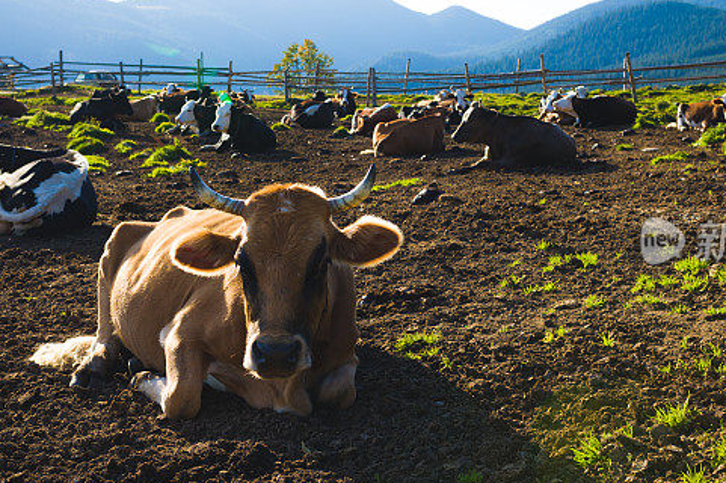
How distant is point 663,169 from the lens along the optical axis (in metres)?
13.2

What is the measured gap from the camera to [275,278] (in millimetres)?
4507

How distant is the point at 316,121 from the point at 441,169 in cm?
1280

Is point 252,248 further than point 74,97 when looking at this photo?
No

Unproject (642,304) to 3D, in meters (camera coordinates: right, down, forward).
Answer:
(2.55, 0.57, 6.52)

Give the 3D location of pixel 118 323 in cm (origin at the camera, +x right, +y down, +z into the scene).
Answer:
(-214, 72, 632)

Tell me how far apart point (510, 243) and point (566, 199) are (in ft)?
9.09

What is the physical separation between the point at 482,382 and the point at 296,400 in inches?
54.0

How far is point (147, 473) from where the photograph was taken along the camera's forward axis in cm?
439

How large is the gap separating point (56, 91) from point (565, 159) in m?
39.3

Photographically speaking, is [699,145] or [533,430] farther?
[699,145]

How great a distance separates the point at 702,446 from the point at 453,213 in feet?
23.4

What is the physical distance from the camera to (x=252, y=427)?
15.9 ft

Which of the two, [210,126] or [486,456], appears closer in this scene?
[486,456]

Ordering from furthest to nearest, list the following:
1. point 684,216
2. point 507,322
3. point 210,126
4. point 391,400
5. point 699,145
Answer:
point 210,126 → point 699,145 → point 684,216 → point 507,322 → point 391,400

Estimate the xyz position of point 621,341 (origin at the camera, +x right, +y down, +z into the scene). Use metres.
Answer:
(2.02, 0.79, 5.61)

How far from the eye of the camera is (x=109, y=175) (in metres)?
16.3

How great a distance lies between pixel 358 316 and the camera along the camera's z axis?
713 centimetres

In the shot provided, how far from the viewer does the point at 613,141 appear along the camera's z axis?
1971 centimetres

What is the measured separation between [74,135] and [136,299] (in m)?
18.6

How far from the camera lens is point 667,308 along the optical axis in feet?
20.9

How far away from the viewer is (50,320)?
741cm

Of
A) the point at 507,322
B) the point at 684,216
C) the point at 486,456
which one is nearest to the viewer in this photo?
the point at 486,456
